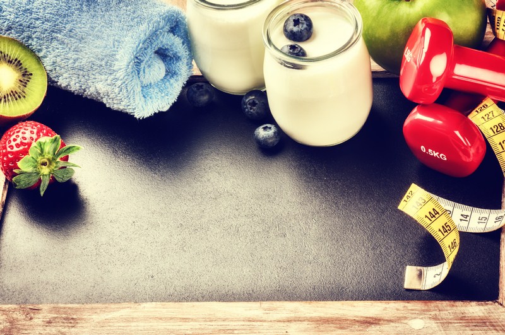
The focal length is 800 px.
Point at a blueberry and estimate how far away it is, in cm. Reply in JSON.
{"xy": [298, 28], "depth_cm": 46.8}
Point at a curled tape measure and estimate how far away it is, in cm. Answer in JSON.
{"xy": [437, 230], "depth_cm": 45.3}
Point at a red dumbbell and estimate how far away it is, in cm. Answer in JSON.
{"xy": [444, 139], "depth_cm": 46.2}
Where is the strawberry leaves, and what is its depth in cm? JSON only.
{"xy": [45, 164], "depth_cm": 50.2}
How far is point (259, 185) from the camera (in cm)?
50.5
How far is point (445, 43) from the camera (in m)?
0.448
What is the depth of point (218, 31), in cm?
50.0
